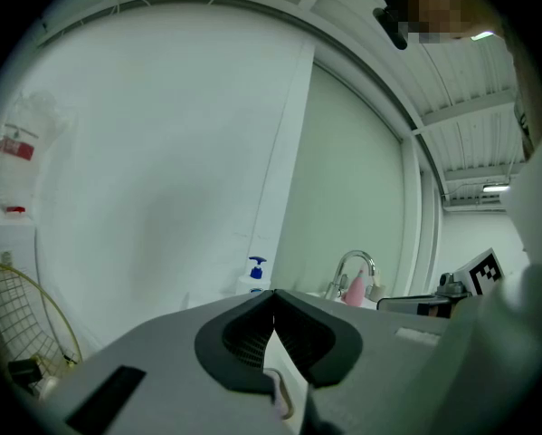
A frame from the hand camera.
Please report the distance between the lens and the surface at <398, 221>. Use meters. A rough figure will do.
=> 1.15 m
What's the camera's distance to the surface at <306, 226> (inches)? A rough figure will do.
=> 27 in
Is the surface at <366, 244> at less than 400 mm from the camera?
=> nope
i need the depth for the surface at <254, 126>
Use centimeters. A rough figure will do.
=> 45 cm
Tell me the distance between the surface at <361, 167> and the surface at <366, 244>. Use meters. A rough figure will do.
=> 0.59 m
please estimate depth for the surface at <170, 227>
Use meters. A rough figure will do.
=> 0.36 m
